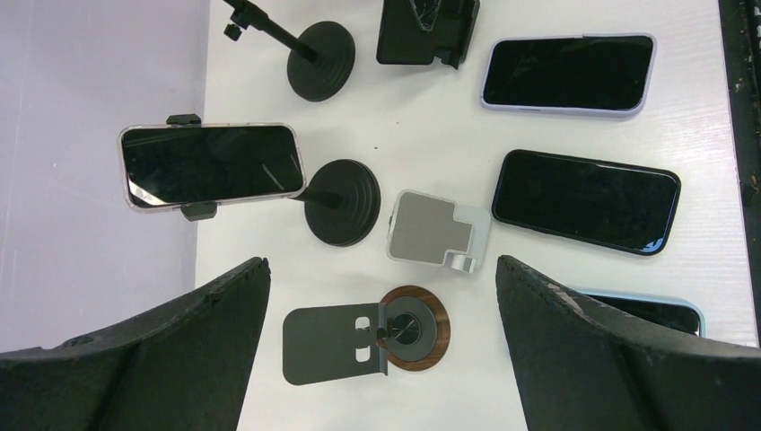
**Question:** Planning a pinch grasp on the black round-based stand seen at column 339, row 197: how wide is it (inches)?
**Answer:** Something like 4.4 inches.

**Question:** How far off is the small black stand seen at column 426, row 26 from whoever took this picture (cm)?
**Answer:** Around 39.9 centimetres.

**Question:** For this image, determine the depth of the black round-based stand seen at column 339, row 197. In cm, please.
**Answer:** That's 48.8 centimetres.

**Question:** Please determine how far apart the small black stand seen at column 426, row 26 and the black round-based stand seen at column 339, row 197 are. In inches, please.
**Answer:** I get 8.6 inches.

